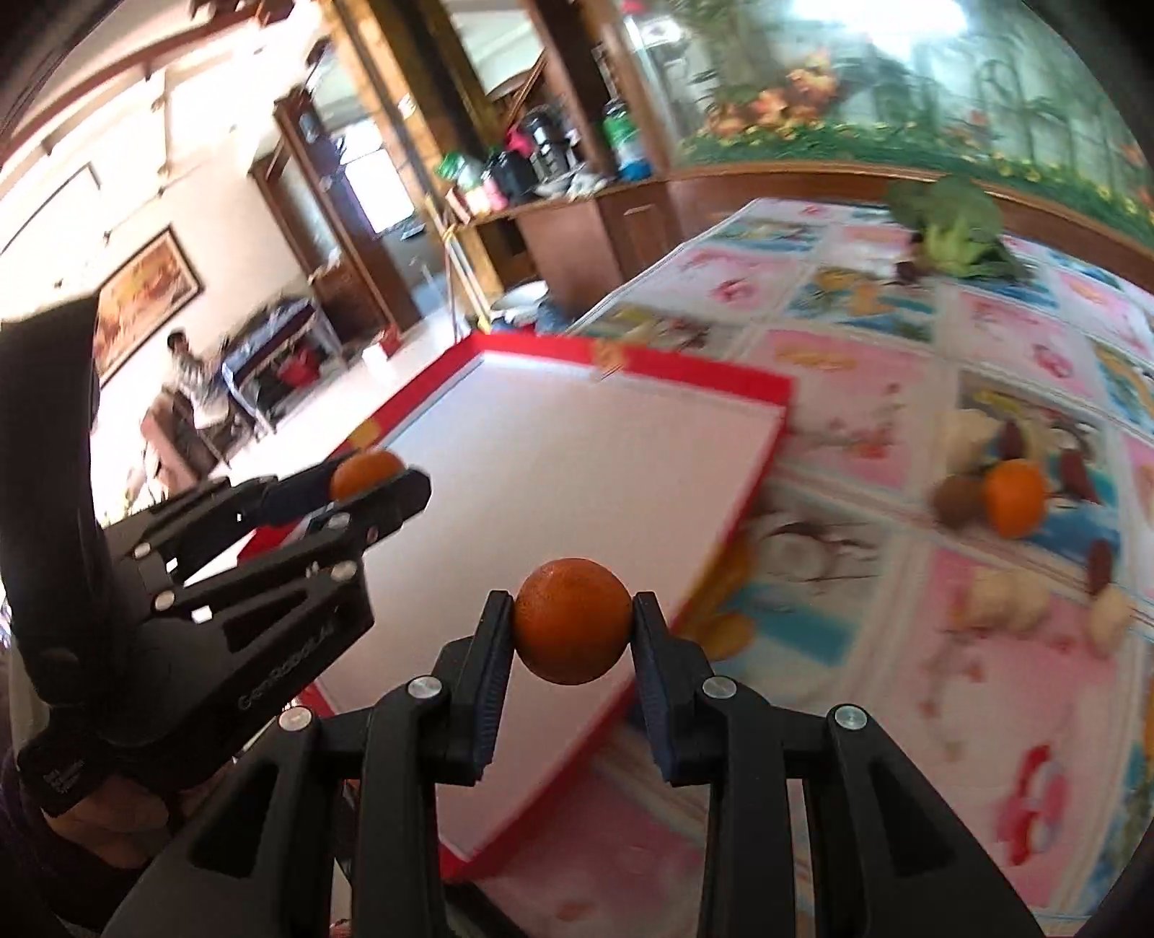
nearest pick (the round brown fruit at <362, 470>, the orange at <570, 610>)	the orange
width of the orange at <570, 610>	29 mm
